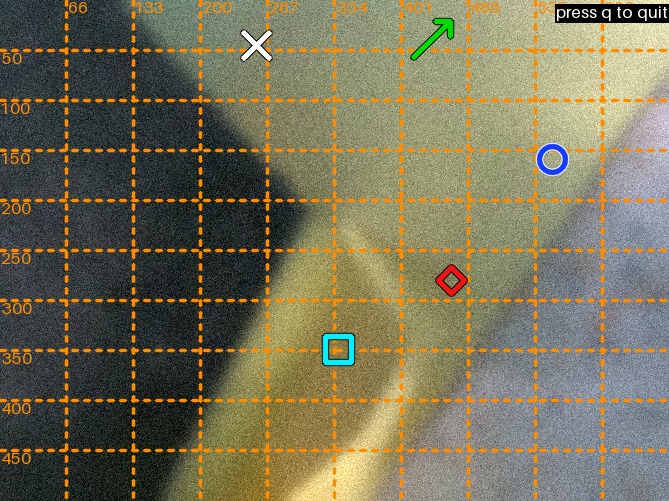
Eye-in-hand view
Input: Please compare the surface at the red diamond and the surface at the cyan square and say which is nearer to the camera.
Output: the surface at the cyan square
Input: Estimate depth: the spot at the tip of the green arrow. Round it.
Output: 11 centimetres
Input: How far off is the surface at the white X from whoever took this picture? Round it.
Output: 12 centimetres
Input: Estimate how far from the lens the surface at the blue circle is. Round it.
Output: 10 centimetres
